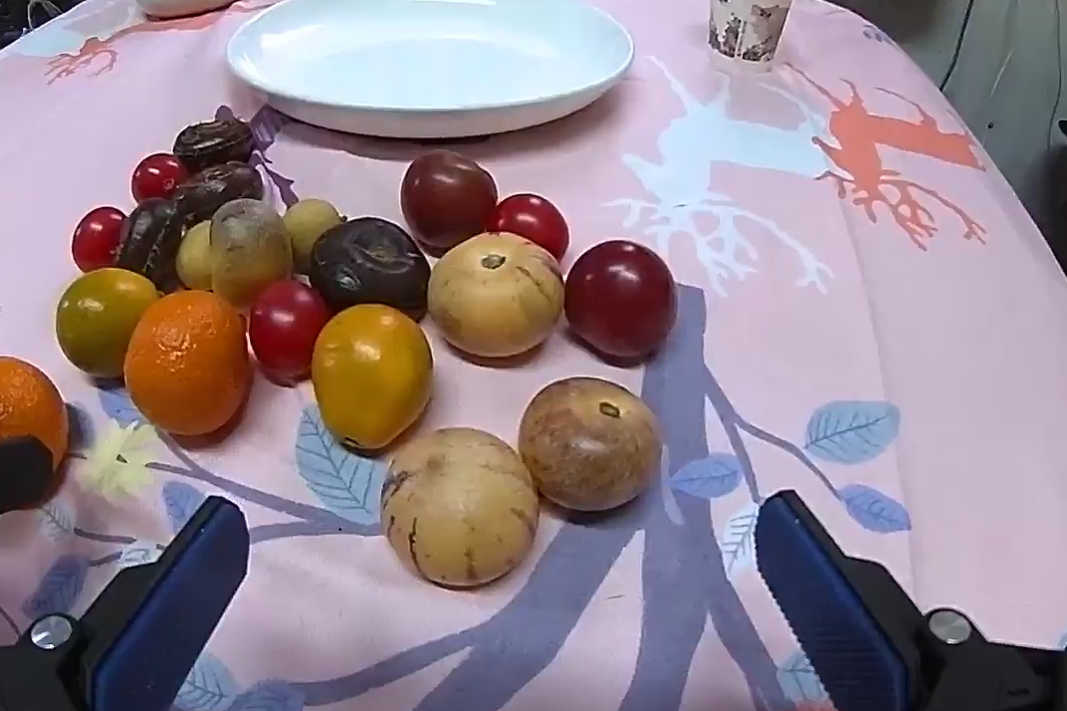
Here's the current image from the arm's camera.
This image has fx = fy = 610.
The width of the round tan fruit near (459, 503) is 39 millimetres.
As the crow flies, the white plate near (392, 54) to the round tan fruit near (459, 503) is 334 millimetres.
